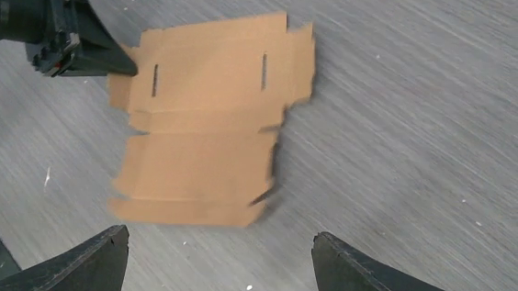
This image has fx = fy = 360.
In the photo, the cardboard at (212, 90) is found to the left of the gripper.
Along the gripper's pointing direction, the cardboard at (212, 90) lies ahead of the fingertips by 25cm.
